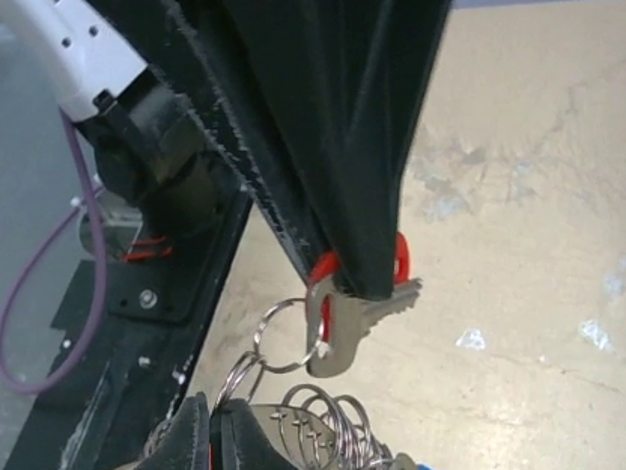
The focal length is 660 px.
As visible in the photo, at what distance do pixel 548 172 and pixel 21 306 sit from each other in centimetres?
41.9

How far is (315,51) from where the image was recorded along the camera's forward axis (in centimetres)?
12.2

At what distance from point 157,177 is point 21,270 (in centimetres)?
19.1

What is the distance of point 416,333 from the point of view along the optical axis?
437 millimetres

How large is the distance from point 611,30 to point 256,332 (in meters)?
0.380

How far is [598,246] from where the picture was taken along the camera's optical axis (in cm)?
45.1

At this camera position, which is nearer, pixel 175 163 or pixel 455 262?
pixel 175 163

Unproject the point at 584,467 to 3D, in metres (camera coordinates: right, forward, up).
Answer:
(0.146, 0.368, -0.127)

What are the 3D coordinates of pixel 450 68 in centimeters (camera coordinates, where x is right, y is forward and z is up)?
(11.4, 58.4, 14.0)

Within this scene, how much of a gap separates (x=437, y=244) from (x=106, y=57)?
0.256 metres

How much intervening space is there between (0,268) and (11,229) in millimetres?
45

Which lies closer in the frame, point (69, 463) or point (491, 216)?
point (69, 463)

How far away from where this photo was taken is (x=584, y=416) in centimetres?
38.5

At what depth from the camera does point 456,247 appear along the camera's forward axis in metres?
0.472

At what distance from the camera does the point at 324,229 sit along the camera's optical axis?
0.472ft

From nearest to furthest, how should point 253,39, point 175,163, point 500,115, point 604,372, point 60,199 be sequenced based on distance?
point 253,39
point 604,372
point 175,163
point 500,115
point 60,199

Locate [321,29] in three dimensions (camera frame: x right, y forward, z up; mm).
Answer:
(1, 122, 37)

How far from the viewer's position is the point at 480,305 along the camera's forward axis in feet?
1.448

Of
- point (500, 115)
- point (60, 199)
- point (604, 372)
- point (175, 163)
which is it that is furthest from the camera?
point (60, 199)

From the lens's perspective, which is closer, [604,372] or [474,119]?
[604,372]

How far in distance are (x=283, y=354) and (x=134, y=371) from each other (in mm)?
110

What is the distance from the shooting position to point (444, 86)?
572mm

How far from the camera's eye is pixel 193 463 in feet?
0.310
